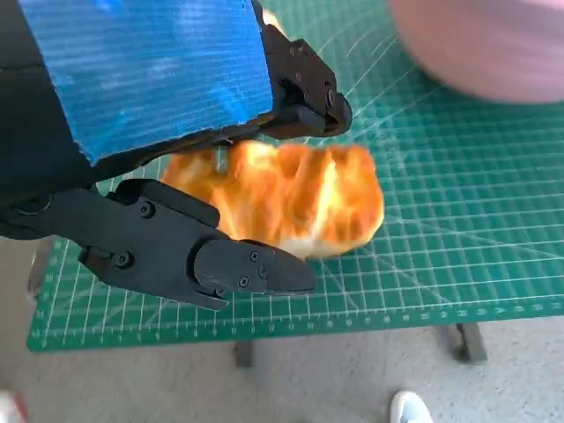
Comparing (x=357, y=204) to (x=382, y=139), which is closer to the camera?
(x=357, y=204)

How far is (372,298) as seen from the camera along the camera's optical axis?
0.18 metres

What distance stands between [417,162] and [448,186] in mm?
24

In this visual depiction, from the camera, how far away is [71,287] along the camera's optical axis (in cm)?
18.4

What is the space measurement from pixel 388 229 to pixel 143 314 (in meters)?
0.14

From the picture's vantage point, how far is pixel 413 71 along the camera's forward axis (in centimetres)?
26.0

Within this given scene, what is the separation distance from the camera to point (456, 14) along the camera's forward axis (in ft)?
0.55

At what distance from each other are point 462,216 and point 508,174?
0.156 ft

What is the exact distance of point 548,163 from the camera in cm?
21.8

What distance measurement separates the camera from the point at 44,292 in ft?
0.60

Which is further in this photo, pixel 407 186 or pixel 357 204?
pixel 407 186

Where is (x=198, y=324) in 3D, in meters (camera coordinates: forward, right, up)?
(0.174, -0.041, -0.056)

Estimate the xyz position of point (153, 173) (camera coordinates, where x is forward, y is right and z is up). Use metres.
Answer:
(0.219, -0.081, 0.026)

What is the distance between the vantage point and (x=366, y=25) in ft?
0.94

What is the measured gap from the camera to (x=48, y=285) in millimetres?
185

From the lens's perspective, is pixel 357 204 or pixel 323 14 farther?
pixel 323 14

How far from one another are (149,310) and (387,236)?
0.13 metres
